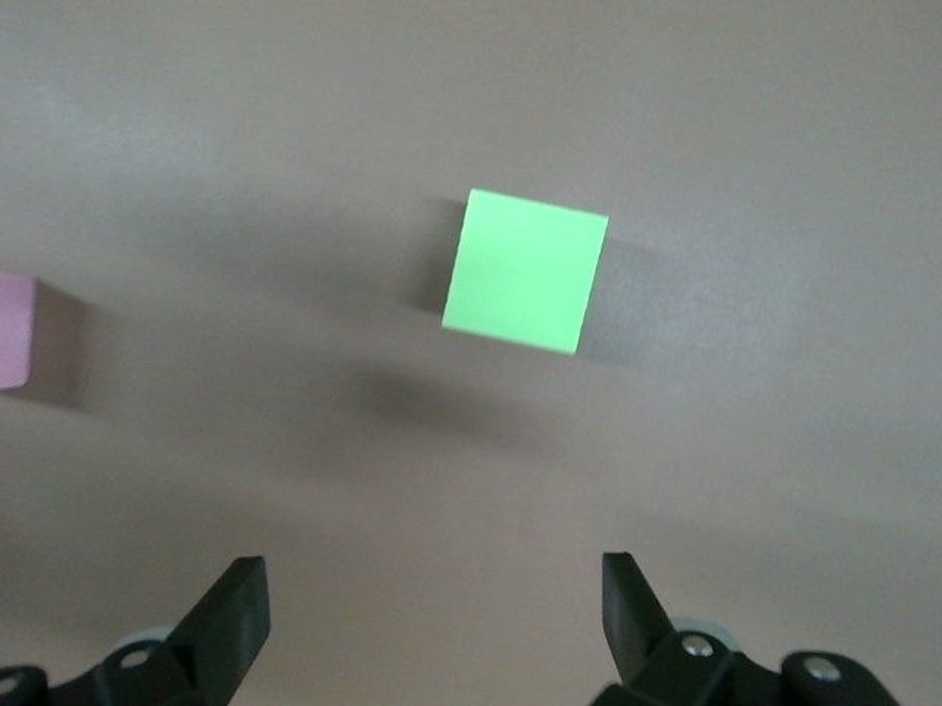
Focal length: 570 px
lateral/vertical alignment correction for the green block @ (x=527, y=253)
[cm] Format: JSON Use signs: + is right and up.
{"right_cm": 3.4, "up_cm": 9.3}
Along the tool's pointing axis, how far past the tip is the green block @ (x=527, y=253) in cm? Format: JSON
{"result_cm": 9.3}
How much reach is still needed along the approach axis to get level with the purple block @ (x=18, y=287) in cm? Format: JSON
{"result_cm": 16.6}
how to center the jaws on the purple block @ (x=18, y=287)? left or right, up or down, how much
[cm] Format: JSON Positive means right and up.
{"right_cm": -24.4, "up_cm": 8.0}
